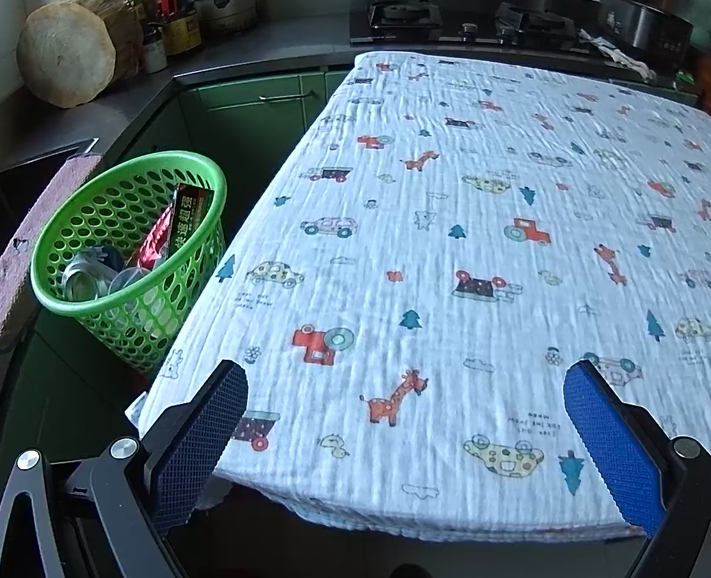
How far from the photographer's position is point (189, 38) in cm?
86.4

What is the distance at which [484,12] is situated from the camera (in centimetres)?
109.2

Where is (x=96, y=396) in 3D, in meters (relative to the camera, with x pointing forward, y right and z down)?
(0.504, -0.408, 0.175)

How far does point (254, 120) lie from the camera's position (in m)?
0.906

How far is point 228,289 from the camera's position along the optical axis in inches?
13.00

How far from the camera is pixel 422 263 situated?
0.335m

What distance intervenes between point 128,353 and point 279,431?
0.268 metres

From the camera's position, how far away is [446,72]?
2.078 feet

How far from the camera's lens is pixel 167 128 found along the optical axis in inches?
31.45

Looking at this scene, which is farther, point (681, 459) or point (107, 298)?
point (107, 298)

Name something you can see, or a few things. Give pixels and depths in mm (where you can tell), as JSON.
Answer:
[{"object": "rag", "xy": [19, 256]}, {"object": "wooden block", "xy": [66, 56]}, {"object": "stove", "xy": [466, 22]}, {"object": "green perforated basket", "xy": [82, 223], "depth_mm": 450}, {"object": "dark packet", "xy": [191, 217], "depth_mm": 390}, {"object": "red snack wrapper", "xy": [159, 239], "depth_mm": 423}]

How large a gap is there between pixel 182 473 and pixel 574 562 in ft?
3.515

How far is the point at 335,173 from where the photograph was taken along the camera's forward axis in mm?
430

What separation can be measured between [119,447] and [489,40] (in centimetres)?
111.6

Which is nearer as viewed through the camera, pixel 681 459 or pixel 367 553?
pixel 681 459

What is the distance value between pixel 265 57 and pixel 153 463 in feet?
3.118

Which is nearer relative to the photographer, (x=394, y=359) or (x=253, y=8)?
(x=394, y=359)

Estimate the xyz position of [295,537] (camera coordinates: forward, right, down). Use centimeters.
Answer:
(83.3, -16.6, 61.8)
